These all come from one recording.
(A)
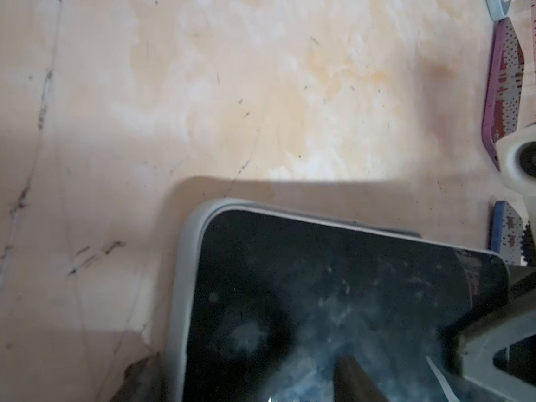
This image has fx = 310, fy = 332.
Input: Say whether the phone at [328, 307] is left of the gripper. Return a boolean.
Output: false
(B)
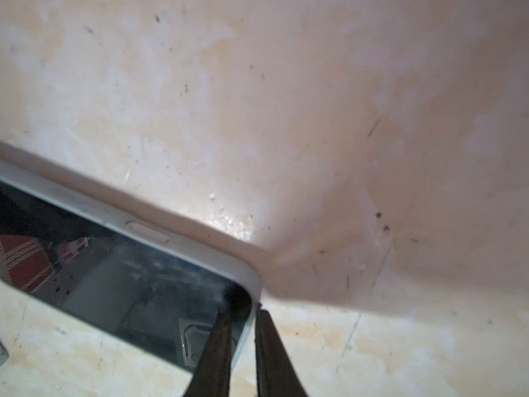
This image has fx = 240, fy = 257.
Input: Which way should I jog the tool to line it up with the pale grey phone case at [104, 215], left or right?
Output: left
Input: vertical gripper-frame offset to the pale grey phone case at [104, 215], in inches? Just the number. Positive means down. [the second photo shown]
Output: -1.4
